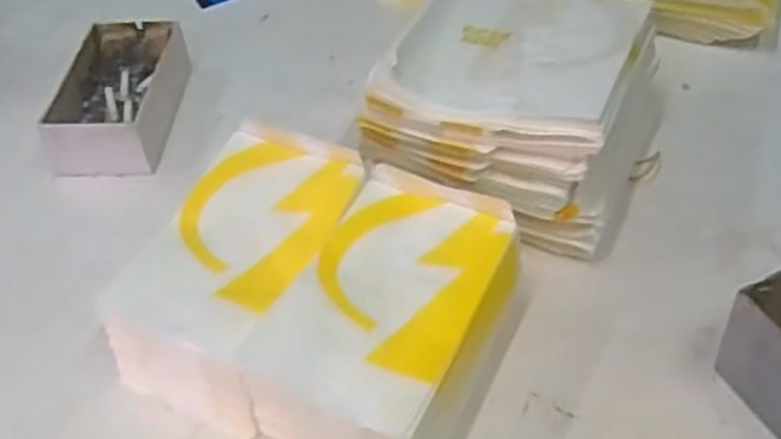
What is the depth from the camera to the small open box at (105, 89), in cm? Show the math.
Edges: (114, 22), (114, 176)
Actual size across the view ≈ 14.5 cm
Size in pixels = 176 - 22 = 154 px
Focal length ≈ 860 px
Distance = focal length × actual size / size in pixels = 860 × 14.5 / 154 = 81.0 cm
